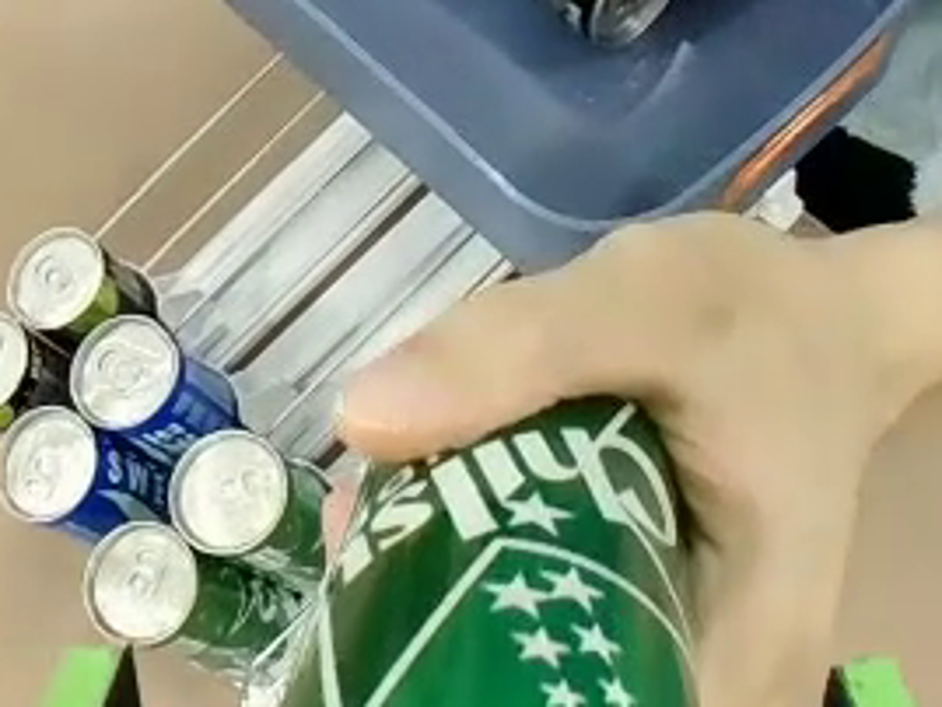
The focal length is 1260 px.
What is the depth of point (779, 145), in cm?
39.2
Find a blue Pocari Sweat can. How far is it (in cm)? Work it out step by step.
Position in the image: (75, 477)
Edge pixels: (69, 529), (96, 434)
Apparent span = sqrt((96 - 69)^2 + (529 - 434)^2) = 99 px
True span ≈ 4.3 cm
Distance from the camera = focal length * true span / apparent span = 1260 * 4.3 / 99 = 54.7 cm
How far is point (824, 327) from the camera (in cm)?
23.2
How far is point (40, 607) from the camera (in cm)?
66.3
